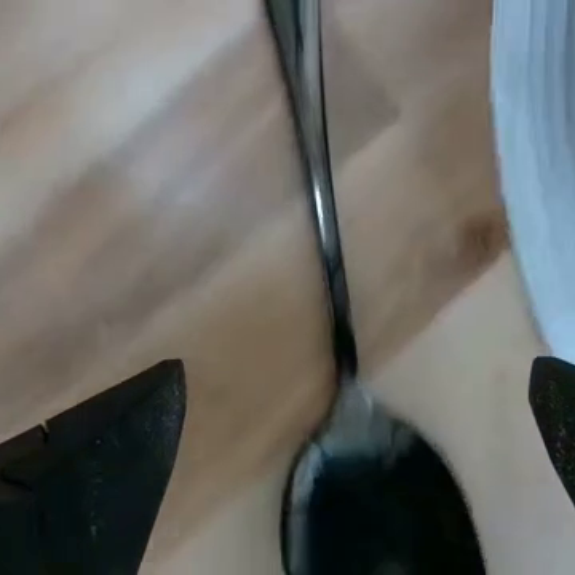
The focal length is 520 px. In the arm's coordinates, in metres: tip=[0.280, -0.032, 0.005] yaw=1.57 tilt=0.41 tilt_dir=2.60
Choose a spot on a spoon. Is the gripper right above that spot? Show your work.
Spoon: pixel (344, 347)
Going straight down, the gripper lands at: (340, 372)
Gap right in the image: about 0.001 m
Gap up in the image: about 0.006 m
Image right, in the arm's axes = (cos(yaw), sin(yaw)) = (cos(1.57), sin(1.57)) = (0.001, 1.000)
Image up, in the arm's axes = (-sin(yaw), cos(yaw)) = (-1.000, 0.001)
Move = gap right * image right + gap up * image up = 0.001 * (0.001, 1.000) + 0.006 * (-1.000, 0.001) = (-0.006, 0.001) m
Target = tip + move = (0.280, -0.032) + (-0.006, 0.001) = (0.274, -0.031) m
Distance to move = sqrt((-0.006)^2 + 0.001^2) = 0.006 m
Lined up (within 0.02 m)? 0.006 < 0.02, so yes
